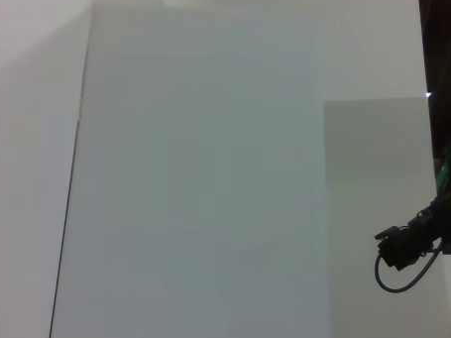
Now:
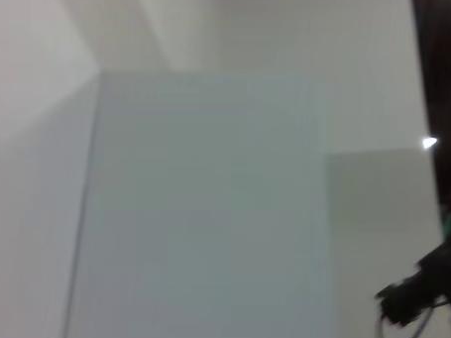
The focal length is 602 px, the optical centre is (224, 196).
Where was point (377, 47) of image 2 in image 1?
out of view
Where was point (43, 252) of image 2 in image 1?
[35, 188]
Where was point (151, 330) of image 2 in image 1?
[144, 270]
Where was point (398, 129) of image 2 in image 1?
[396, 79]
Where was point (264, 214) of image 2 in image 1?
[260, 157]
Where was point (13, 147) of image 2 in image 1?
[3, 78]
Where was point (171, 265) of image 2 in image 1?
[166, 206]
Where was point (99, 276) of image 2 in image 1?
[92, 215]
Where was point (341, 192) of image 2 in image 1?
[335, 142]
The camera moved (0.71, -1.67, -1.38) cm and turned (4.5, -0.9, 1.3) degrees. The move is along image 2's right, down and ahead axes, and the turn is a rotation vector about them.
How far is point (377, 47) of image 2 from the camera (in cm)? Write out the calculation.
Match in image 1: out of view, so can't triangulate
Estimated depth: about 243.3 cm
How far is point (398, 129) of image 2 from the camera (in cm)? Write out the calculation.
Match in image 1: (396, 79)
Lens distortion: small
Corrected for the turn = (396, 79) rotated by (-4.5, 0.9, -1.3) degrees = (402, 123)
Shift in y = 123 - 129 = -6 px, too small to triangulate
Estimated depth: about 226.3 cm
